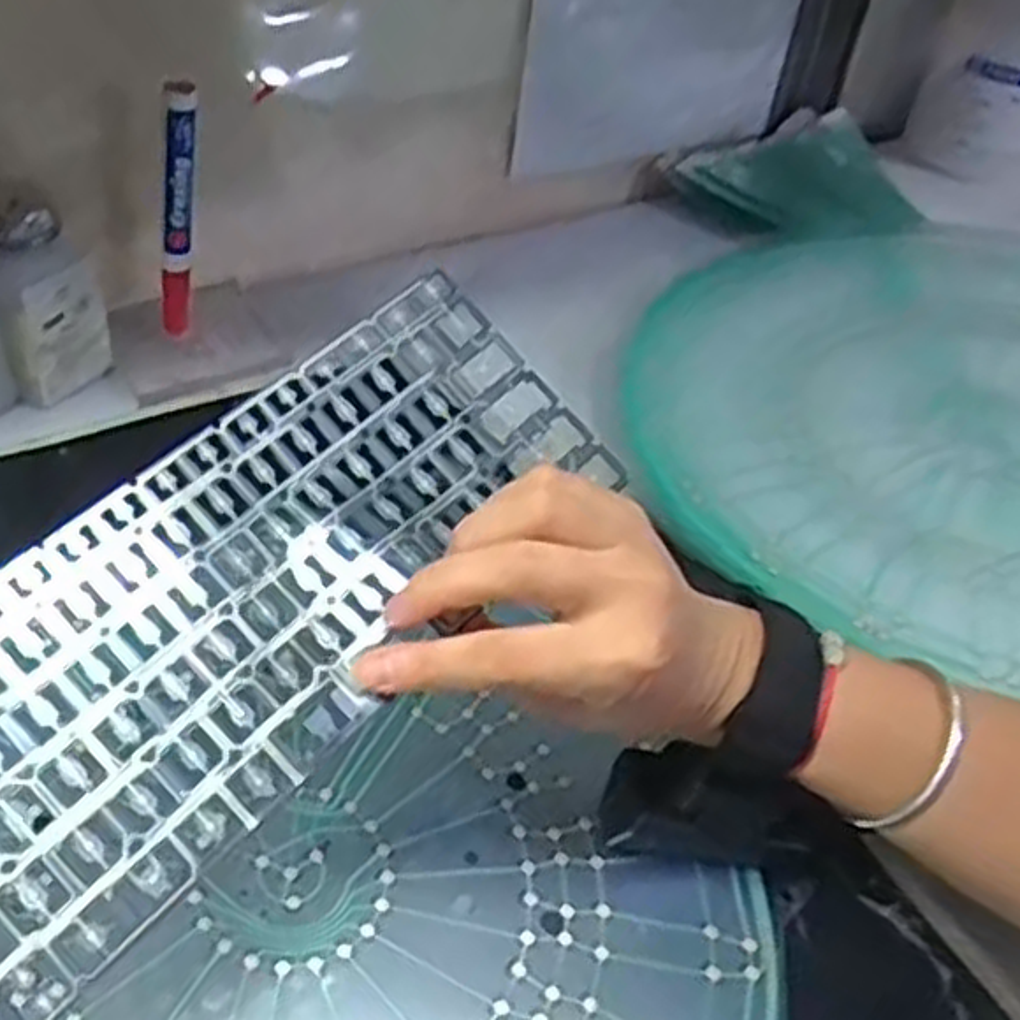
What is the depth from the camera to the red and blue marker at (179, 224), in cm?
57.9
